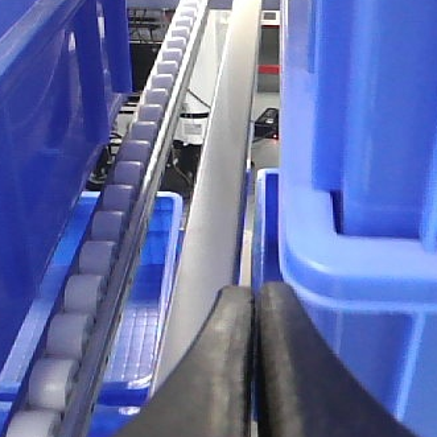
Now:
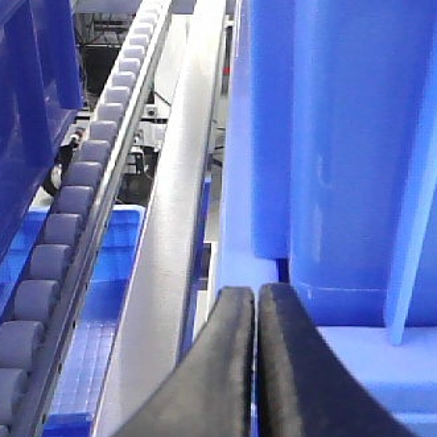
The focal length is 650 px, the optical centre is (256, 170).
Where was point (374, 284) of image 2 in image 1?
[412, 204]
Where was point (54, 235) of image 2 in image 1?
[113, 203]
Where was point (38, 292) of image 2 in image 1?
[102, 250]
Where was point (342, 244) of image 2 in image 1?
[387, 171]
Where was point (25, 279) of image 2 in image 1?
[89, 240]
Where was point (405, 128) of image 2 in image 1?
out of view
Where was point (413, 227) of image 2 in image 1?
out of view
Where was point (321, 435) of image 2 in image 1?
on the gripper
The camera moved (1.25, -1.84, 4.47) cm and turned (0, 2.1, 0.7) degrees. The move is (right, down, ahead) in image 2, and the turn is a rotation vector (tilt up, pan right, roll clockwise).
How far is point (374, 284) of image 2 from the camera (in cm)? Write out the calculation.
In image 1: (412, 204)
Lens distortion: small
Without the rotation = (412, 204) rotated by (0, -2.1, -0.7) degrees = (387, 202)
Shift in y = 202 - 284 = -82 px
Pixels from centre = 202 - 170 = 32 px
Depth = (focal length × move down - pixels from centre × move ahead) / shift = (650 × (-1.84) - 32 × 4.47) / (-82) = (-1196 - 143.04) / (-82) = -1339.04 / (-82) = 16.3 cm
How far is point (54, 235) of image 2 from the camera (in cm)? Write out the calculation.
In image 1: (113, 203)
Lens distortion: small
Without the rotation = (113, 203) rotated by (0, -2.1, -0.7) degrees = (88, 205)
Shift in x = 88 - 54 = 34 px
Pixels from centre = 88 - 256 = -168 px
Depth = (focal length × move right - pixels from centre × move ahead) / shift = (650 × 1.25 - (-168) × 4.47) / 34 = (812.5 - (-750.96)) / 34 = 1563.46 / 34 = 46.0 cm
